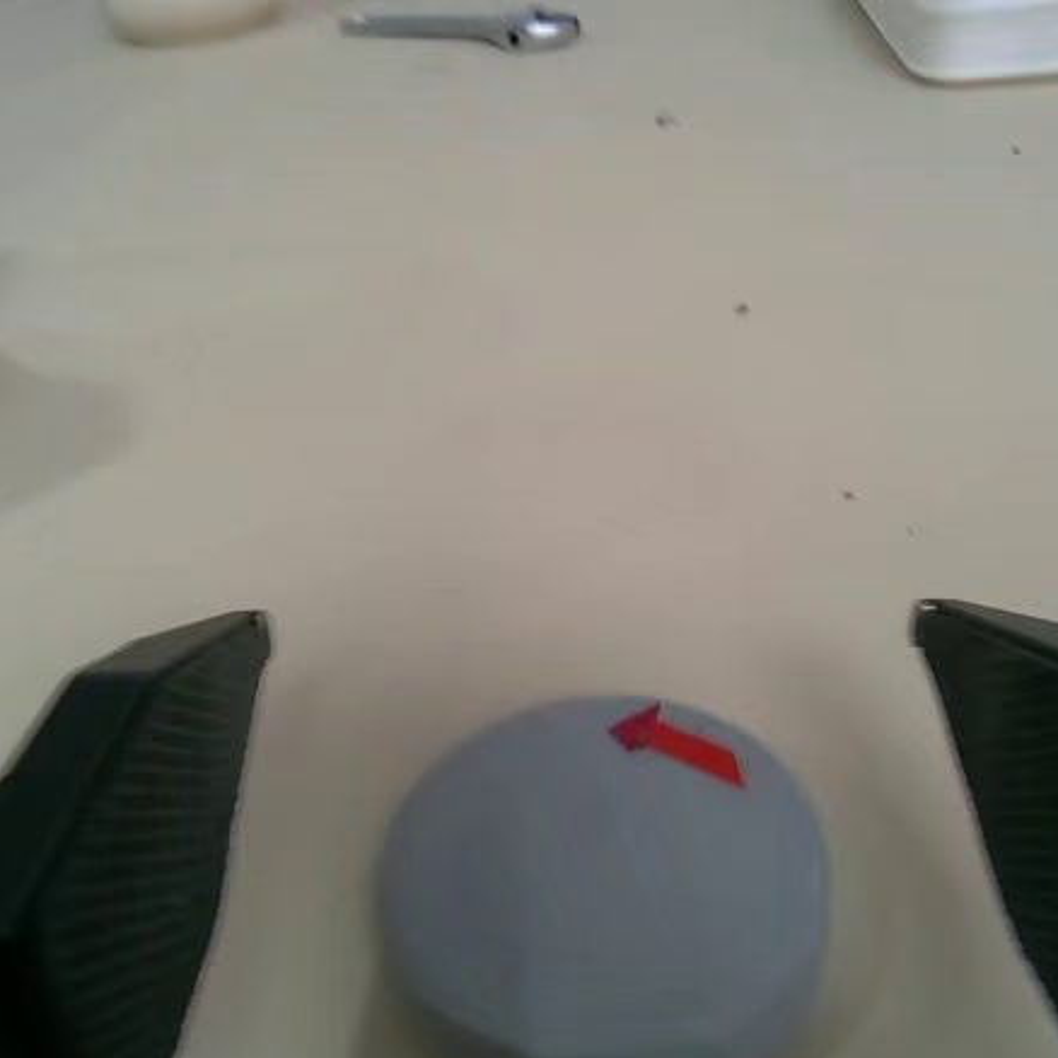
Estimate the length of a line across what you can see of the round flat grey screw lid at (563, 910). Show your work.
Real size ~ 4.4 cm
Opposite edges: (378, 910), (829, 910)
Size in the image = 829 - 378 = 451 px
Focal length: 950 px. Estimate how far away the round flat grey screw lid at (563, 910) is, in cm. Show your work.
Depth = focal length * real size / size in the image = 950 * 4.4 / 451 = 9.3 cm
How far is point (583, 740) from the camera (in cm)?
10.4
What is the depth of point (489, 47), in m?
0.36
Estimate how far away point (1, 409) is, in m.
0.21
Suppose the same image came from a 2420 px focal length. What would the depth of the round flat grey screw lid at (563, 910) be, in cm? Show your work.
Depth = focal length * real size / size in the image = 2420 * 4.4 / 451 = 23.6 cm
